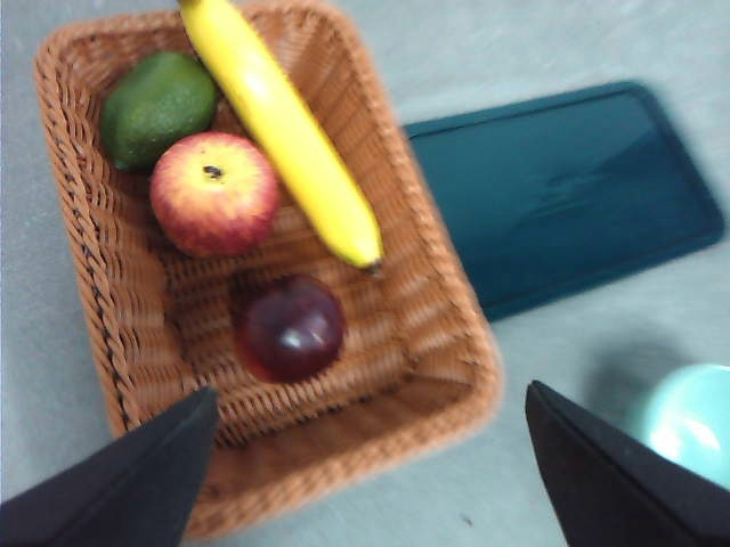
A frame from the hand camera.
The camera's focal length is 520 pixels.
sensor-to-yellow banana at x=286, y=127 distance: 31 cm.
Distance (the red-yellow apple at x=215, y=192, the point at x=484, y=385): 18 cm.
point-to-point distance the green avocado at x=155, y=105–the yellow banana at x=286, y=127: 7 cm.
the green avocado at x=155, y=105 range from camera: 29 cm.
the point at x=70, y=382 depth (from camera): 30 cm.
viewer distance to the plum at x=291, y=328: 26 cm.
depth to the red-yellow apple at x=215, y=192: 27 cm.
